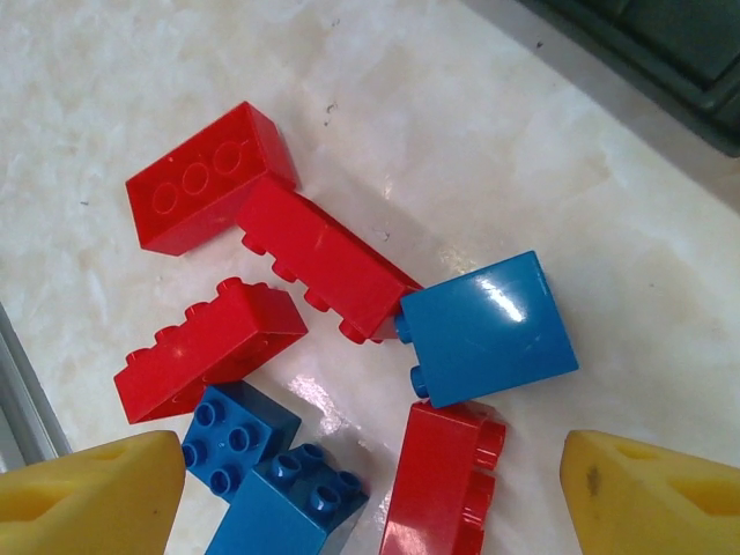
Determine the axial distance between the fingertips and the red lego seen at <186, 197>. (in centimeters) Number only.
10.3

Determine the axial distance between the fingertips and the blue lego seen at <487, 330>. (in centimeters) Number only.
3.2

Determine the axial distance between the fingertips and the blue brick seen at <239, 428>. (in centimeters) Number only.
4.7

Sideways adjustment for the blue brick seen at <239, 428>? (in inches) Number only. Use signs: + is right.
-1.7

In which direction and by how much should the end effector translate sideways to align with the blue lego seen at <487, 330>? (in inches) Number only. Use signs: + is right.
1.2

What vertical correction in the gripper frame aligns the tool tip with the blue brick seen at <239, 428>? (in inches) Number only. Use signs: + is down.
1.5

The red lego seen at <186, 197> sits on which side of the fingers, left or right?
left

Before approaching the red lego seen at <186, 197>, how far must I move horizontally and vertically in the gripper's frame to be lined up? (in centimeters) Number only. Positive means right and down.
(-7.1, -2.6)

